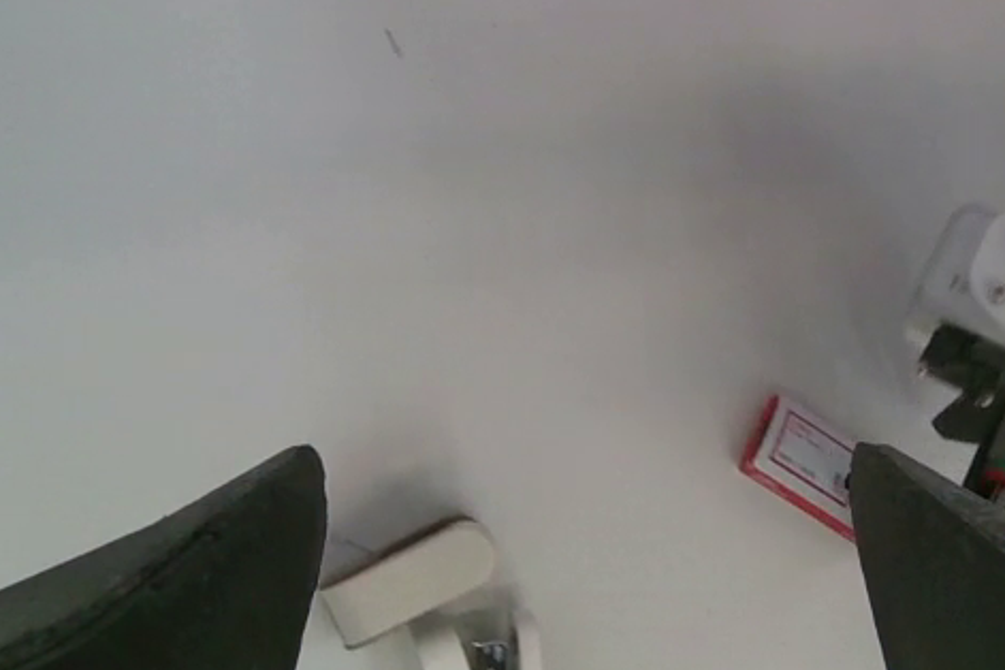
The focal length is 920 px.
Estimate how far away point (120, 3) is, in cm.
36.9
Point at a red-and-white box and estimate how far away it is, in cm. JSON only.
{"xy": [796, 457], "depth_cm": 40.2}
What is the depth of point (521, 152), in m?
0.407
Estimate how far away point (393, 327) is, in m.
0.377
